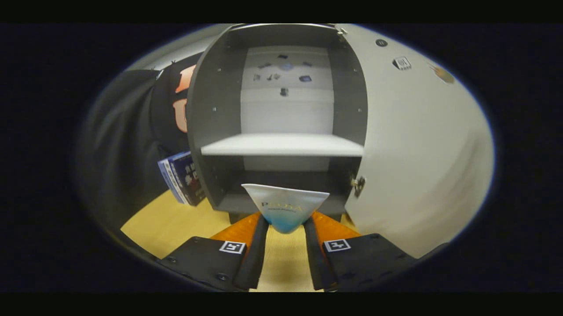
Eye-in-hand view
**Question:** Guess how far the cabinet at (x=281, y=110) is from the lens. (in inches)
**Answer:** Depth: 21.3 in.

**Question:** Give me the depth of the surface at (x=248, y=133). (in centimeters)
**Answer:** 56.6 cm or so.

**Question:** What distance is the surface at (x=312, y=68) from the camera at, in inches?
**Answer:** Approximately 18.1 in.

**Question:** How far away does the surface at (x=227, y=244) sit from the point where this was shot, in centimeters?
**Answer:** Roughly 8.0 cm from the viewpoint.

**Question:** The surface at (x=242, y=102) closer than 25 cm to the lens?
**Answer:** No

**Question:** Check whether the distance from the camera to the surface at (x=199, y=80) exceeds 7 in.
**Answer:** Yes

